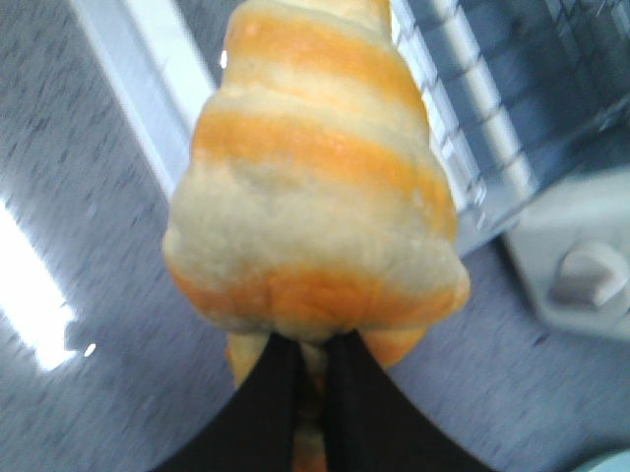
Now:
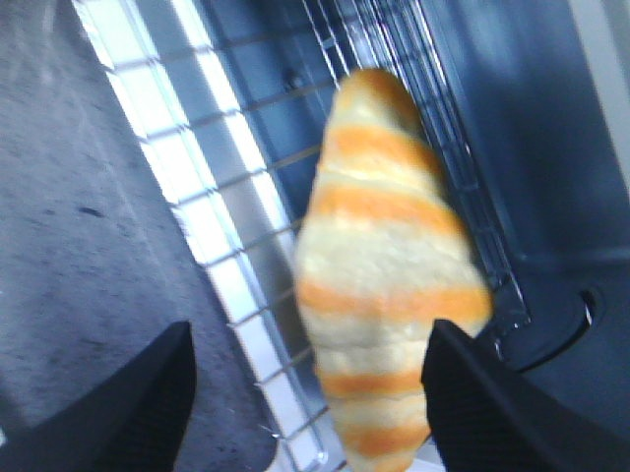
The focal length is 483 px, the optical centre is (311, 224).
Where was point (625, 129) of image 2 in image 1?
out of view
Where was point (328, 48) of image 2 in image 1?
out of view
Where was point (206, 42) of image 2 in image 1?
out of view
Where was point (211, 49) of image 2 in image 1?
out of view
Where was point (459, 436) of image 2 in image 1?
on the gripper
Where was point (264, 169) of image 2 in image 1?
out of view
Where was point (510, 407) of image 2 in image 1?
on the gripper
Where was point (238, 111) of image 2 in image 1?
out of view
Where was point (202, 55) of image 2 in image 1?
out of view
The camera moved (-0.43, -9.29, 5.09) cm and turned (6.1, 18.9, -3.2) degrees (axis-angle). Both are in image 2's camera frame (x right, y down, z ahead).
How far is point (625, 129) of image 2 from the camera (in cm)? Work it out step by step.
Same point in image 1: out of view, so can't triangulate
Depth by eye: about 10.4 cm
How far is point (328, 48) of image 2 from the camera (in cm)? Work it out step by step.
Same point in image 1: out of view, so can't triangulate
Depth by eye: about 28.2 cm
